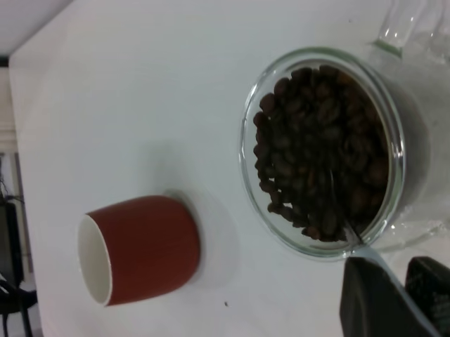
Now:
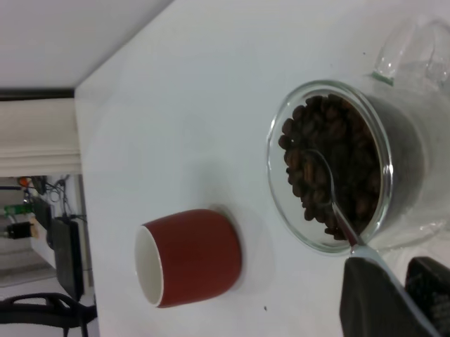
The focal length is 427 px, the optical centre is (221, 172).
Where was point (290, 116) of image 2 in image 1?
[271, 90]
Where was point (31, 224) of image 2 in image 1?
out of view
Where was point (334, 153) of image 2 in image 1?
[325, 138]
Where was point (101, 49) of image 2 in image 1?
[38, 11]
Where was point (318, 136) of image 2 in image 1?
[305, 117]
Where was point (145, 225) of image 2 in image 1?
[89, 214]
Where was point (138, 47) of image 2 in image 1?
[81, 10]
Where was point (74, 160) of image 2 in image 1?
[9, 137]
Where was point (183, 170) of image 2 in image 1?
[133, 151]
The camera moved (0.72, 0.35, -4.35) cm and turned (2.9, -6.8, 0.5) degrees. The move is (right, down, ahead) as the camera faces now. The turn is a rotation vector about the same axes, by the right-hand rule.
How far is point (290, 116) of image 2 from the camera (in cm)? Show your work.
In image 1: (271, 90)
Lens distortion: small
Corrected for the turn = (271, 90) rotated by (-2.9, 6.8, -0.5) degrees = (322, 110)
Disparity in x = 322 - 290 = 32 px
Pixels from centre = 322 - 221 = 101 px
Depth = (focal length × move right - pixels from centre × move ahead) / disparity = (427 × 0.72 - 101 × (-4.35)) / 32 = (307.44 - (-439.35)) / 32 = 746.79 / 32 = 23.3 cm
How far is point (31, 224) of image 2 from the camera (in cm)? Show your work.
In image 1: out of view, so can't triangulate
Estimated depth ≈ 242.5 cm
